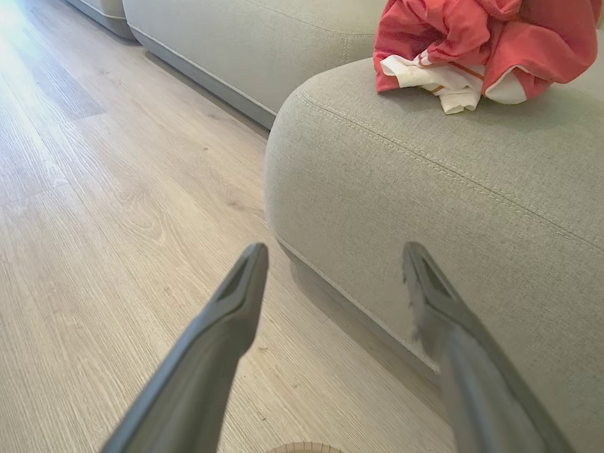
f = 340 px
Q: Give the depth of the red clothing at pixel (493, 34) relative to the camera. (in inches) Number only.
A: 11.6
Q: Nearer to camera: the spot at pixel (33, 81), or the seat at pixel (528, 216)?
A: seat at pixel (528, 216)
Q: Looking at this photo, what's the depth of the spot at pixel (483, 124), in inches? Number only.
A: 12.3
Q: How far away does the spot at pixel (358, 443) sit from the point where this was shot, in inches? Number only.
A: 17.3
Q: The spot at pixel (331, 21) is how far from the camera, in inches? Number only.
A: 25.7
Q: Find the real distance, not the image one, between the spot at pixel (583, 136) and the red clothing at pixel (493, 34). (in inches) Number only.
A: 5.3
